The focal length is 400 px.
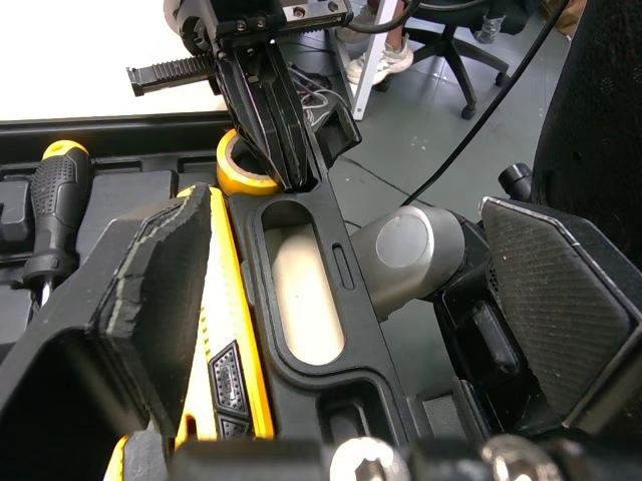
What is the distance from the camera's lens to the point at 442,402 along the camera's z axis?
0.146m

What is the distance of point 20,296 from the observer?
17.1 cm

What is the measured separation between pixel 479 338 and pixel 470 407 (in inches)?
6.73

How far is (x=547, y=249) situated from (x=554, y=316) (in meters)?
0.013

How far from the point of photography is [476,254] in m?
0.373

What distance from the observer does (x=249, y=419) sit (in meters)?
0.151

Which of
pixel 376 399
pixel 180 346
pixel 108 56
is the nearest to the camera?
pixel 180 346

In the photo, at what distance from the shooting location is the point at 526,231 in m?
0.084

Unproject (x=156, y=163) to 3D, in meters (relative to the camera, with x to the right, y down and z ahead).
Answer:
(-0.103, -0.047, 0.247)

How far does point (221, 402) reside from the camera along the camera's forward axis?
0.154 m

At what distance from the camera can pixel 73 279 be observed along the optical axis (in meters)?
0.060

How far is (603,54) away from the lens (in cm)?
17.1

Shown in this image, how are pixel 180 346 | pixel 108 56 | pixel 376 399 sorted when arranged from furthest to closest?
pixel 108 56 → pixel 376 399 → pixel 180 346

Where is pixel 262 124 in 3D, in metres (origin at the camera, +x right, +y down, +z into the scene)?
(-0.032, -0.061, 0.211)

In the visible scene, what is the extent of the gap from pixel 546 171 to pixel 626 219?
0.201 feet

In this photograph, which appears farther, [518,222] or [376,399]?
[376,399]

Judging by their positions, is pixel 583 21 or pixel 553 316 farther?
pixel 583 21

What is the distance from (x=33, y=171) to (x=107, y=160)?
39mm

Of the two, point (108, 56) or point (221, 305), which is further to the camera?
point (108, 56)

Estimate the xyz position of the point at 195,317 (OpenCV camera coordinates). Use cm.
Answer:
(-2.7, 1.7, 8.4)

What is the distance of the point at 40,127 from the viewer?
0.223 metres

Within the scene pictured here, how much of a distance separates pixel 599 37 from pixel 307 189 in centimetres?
15.6

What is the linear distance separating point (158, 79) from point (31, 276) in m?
0.129
